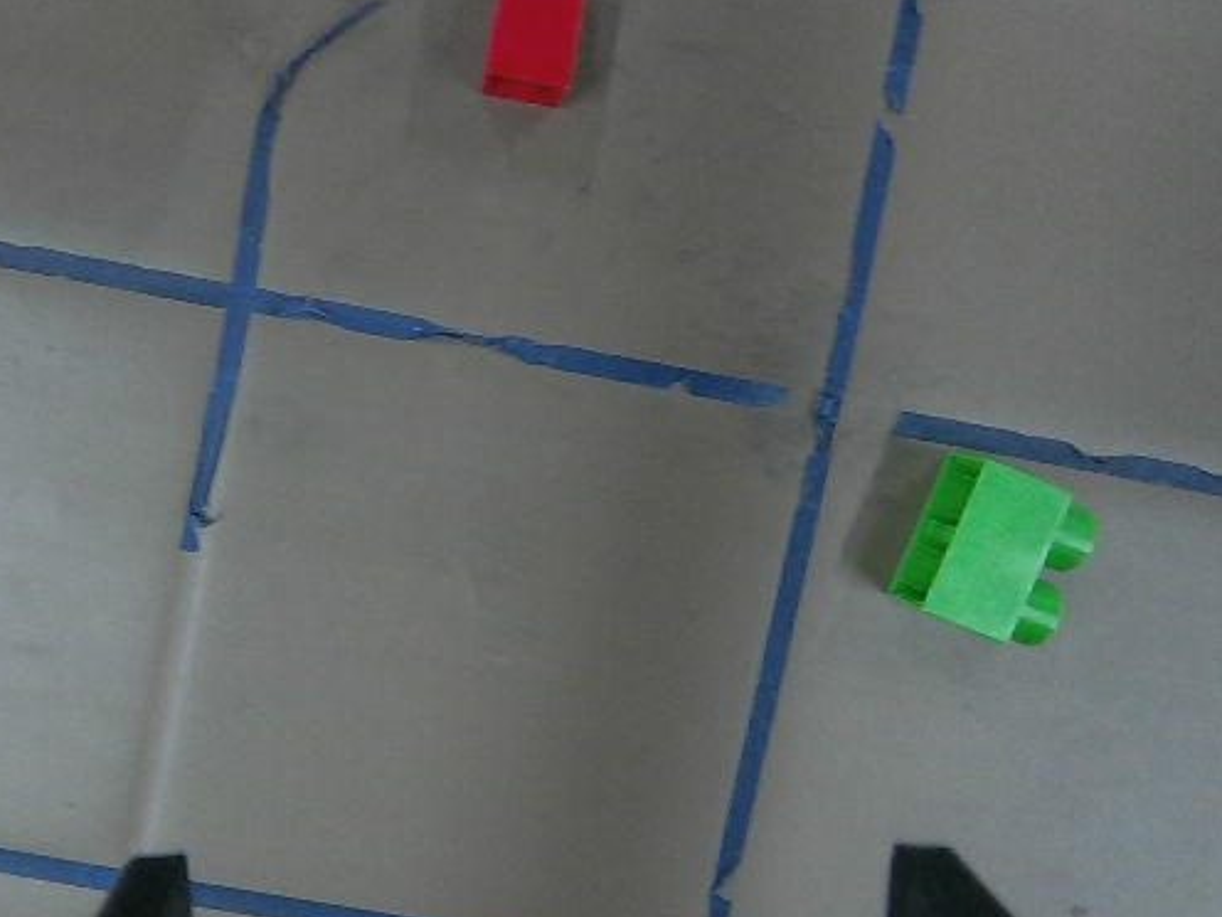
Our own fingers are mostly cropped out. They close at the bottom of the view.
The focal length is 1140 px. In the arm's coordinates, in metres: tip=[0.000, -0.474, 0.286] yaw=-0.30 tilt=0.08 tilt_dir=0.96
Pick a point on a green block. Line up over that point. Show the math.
Green block: pixel (994, 526)
Where the gripper would land: (463, 595)
Gap right in the image ≈ 0.201 m
Gap up in the image ≈ 0.028 m
Image right, in the arm's axes = (cos(yaw), sin(yaw)) = (cos(-0.30), sin(-0.30)) = (0.955, -0.296)
Image up, in the arm's axes = (-sin(yaw), cos(yaw)) = (0.296, 0.955)
Move = gap right × image right + gap up × image up = 0.201 × (0.955, -0.296) + 0.028 × (0.296, 0.955) = (0.200, -0.033) m
Target = tip + move = (0.000, -0.474) + (0.200, -0.033) = (0.200, -0.507) m
Length of the move = √(0.200² + (-0.033)²) = 0.203 m
Lined up already (within 0.02 m)? 0.203 ≥ 0.02, so no
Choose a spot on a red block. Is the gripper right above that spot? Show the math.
Red block: pixel (538, 20)
Where the gripper would land: (463, 595)
Gap right in the image ≈ 0.029 m
Gap up in the image ≈ 0.215 m
Image right, in the arm's axes = (cos(yaw), sin(yaw)) = (cos(-0.30), sin(-0.30)) = (0.955, -0.296)
Image up, in the arm's axes = (-sin(yaw), cos(yaw)) = (0.296, 0.955)
Move = gap right × image right + gap up × image up = 0.029 × (0.955, -0.296) + 0.215 × (0.296, 0.955) = (0.091, 0.197) m
Target = tip + move = (0.000, -0.474) + (0.091, 0.197) = (0.091, -0.277) m
Length of the move = √(0.091² + 0.197²) = 0.217 m
Lined up (within 0.02 m)? 0.217 ≥ 0.02, so no
